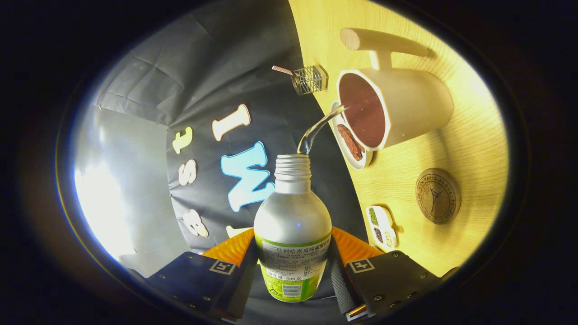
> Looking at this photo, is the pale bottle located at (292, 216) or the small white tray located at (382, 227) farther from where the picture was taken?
the small white tray
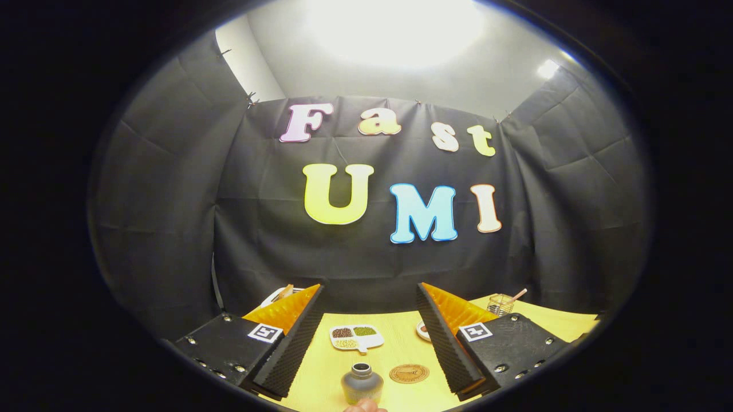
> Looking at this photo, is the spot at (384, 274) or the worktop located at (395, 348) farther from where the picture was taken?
the spot at (384, 274)
